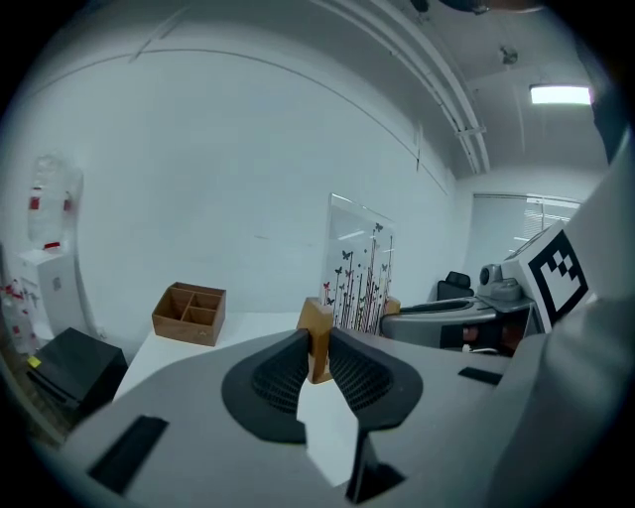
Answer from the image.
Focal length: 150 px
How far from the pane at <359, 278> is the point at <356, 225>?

roughly 4.2 cm

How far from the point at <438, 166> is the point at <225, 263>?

roughly 241.7 cm

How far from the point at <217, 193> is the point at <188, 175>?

roughly 17.0 cm

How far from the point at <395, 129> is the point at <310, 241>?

roughly 126.9 cm

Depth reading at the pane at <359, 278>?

roughly 11.7 cm

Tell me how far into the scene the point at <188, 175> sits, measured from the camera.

roughly 49.6 cm

